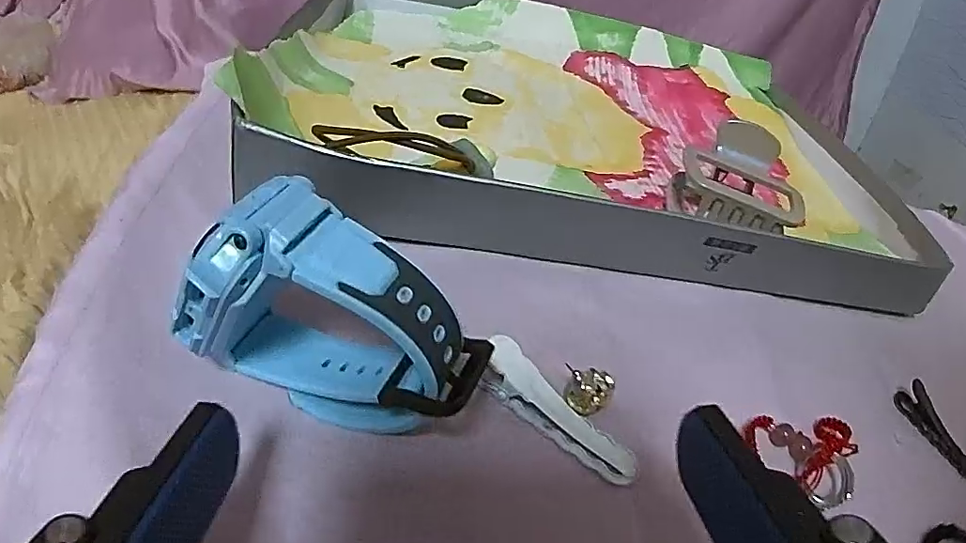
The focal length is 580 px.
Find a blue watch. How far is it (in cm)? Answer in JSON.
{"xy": [282, 235], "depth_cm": 12.0}
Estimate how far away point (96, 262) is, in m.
0.163
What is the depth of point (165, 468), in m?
0.080
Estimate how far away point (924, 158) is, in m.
1.057
